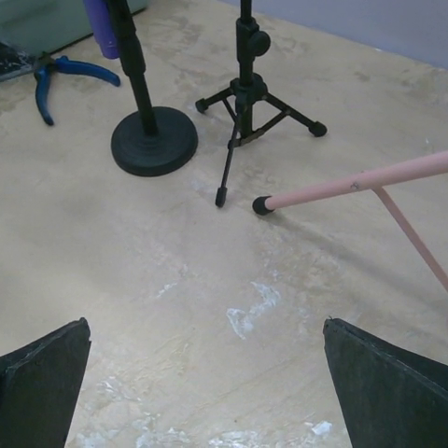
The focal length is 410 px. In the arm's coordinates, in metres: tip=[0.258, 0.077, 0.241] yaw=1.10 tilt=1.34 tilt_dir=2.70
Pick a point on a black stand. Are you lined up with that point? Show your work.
Black stand: pixel (247, 88)
Going straight down, the gripper lands at: (232, 428)
Offset right in the picture: about 0.031 m
Offset up in the picture: about 0.303 m
Picture right, in the arm's axes = (cos(yaw), sin(yaw)) = (cos(1.10), sin(1.10)) = (0.454, 0.891)
Picture up, in the arm's axes = (-sin(yaw), cos(yaw)) = (-0.891, 0.454)
Move = offset right * picture right + offset up * picture up = 0.031 * (0.454, 0.891) + 0.303 * (-0.891, 0.454) = (-0.256, 0.165) m
Goal = tip + move = (0.258, 0.077) + (-0.256, 0.165) = (0.002, 0.242) m
Length of the move = sqrt((-0.256)^2 + 0.165^2) = 0.305 m
Lined up (within 0.02 m)? 0.305 >= 0.02, so no
